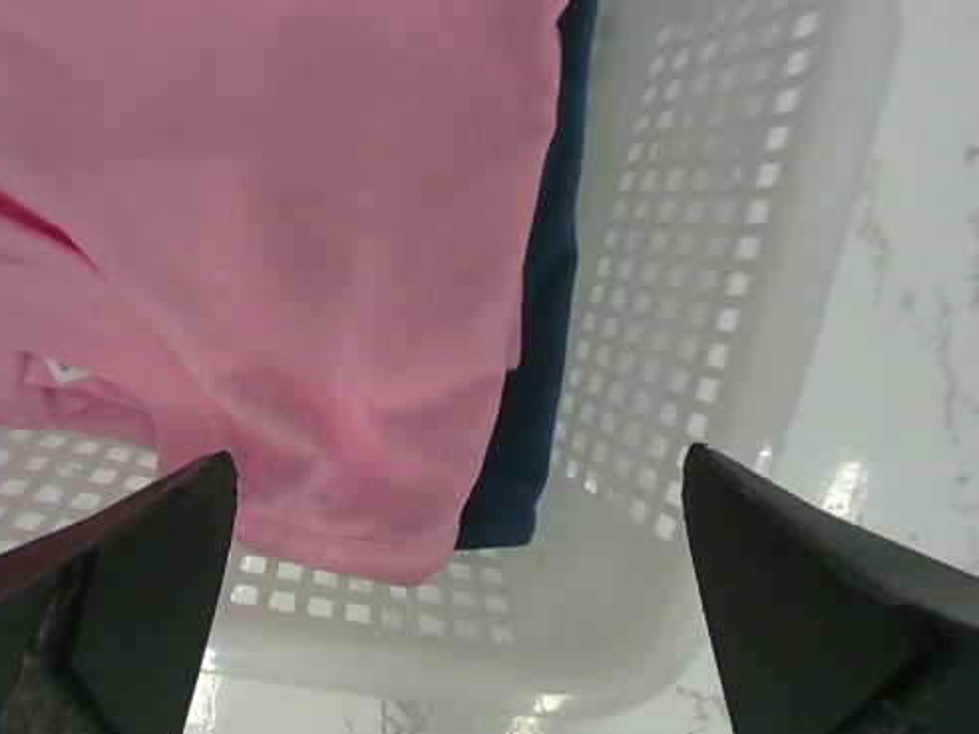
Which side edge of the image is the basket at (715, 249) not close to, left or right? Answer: Left
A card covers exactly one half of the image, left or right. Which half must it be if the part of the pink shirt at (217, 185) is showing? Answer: Right
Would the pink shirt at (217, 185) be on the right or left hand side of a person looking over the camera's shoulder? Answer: Left
